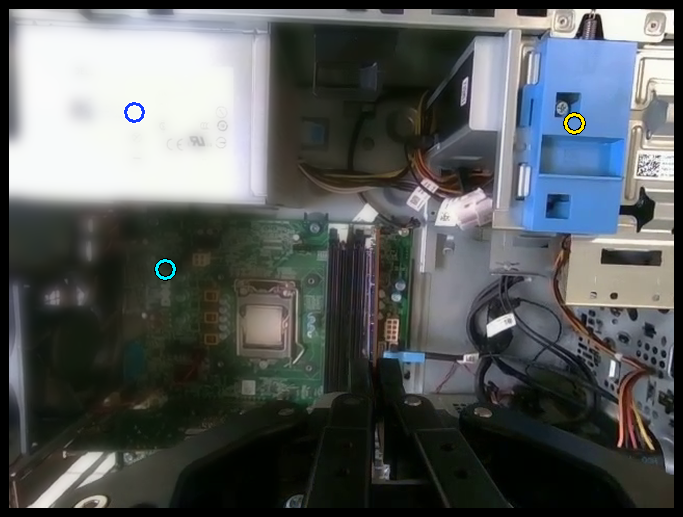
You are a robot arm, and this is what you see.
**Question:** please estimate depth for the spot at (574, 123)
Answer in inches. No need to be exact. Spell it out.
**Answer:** Seven inches.

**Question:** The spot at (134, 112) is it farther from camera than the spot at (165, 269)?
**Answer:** No.

